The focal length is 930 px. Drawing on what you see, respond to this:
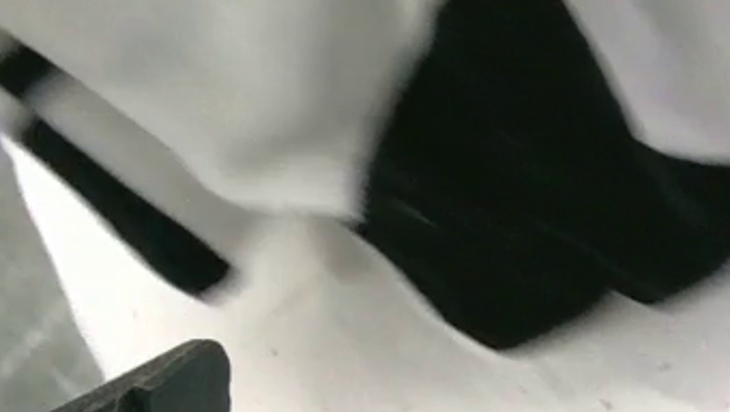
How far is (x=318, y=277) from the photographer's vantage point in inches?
13.46

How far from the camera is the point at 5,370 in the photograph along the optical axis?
0.686 metres

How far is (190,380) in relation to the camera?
0.151 metres

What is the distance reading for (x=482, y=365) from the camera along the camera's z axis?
310mm

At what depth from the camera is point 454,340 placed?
1.033ft

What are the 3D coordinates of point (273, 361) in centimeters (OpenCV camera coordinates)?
(-3.2, 5.7, 34.6)

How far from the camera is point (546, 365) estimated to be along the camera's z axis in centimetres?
30.1

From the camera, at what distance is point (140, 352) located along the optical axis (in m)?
0.387

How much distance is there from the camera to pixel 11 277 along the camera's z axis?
0.709 m

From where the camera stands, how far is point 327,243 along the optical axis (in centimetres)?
34.3
